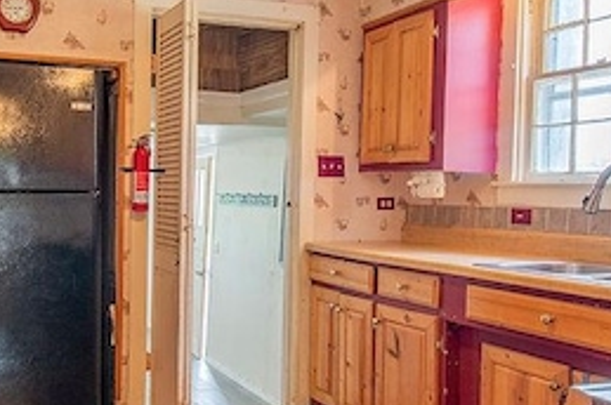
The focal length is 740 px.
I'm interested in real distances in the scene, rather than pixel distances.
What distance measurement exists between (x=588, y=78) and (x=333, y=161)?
1.24 m

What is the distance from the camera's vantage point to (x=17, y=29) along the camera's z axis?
319cm

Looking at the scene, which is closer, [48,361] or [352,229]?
[48,361]

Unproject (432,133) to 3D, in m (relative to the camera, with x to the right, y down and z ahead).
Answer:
(0.55, -0.31, 3.48)

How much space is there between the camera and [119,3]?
136 inches

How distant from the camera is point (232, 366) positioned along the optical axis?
4651 millimetres

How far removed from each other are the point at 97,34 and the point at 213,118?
153cm

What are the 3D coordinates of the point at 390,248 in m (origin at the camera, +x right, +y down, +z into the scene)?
(0.38, 0.23, 3.63)

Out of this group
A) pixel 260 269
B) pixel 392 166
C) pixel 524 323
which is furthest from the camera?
pixel 260 269

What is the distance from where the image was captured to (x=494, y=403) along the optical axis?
9.00 ft

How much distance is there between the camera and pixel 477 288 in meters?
2.74

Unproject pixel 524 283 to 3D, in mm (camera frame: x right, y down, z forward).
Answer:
(694, 270, 2535)

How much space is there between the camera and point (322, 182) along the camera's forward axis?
155 inches

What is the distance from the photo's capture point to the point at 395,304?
3.16m

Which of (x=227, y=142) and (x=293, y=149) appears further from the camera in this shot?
(x=227, y=142)

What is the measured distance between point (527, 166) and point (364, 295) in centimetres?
93

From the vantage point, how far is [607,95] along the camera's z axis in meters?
3.21

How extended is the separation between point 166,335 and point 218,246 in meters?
1.80

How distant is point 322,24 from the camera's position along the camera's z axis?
3.99 metres

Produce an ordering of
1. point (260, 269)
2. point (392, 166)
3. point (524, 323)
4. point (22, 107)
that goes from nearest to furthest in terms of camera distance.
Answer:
point (524, 323), point (22, 107), point (392, 166), point (260, 269)

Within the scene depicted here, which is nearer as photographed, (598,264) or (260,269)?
(598,264)

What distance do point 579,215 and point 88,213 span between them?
6.80 ft

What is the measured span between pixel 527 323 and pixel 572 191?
0.86 meters
